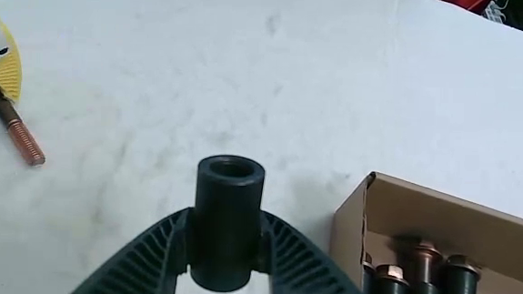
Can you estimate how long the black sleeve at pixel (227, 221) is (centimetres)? 4.3 centimetres
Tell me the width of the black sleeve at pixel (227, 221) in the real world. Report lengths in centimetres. 2.2 centimetres
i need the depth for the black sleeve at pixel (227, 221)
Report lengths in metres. 0.121 metres
